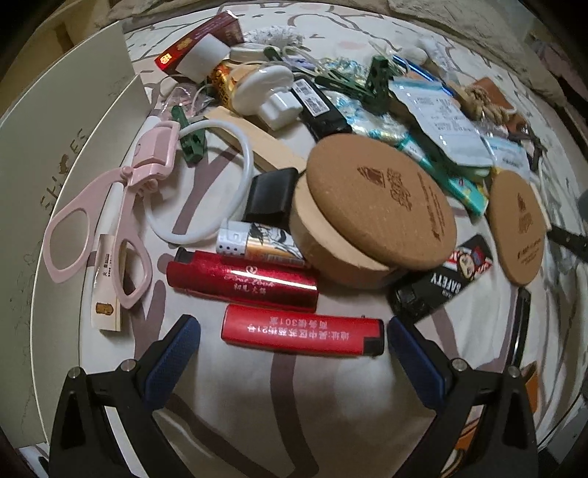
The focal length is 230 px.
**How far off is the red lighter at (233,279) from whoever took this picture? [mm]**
Close to 110mm.

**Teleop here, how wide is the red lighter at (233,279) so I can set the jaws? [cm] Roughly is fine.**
I'd say 2cm.

